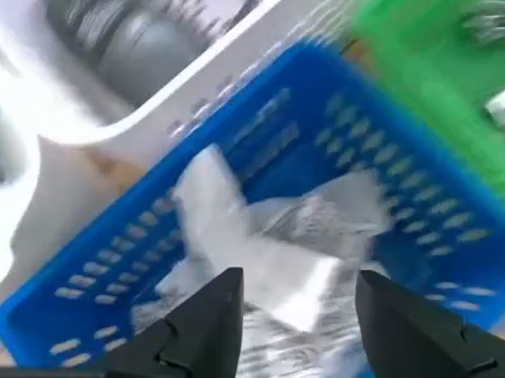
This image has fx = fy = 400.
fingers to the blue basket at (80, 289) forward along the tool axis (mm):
40
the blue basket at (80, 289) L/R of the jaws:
left
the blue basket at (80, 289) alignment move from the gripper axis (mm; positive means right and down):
(-83, 21)
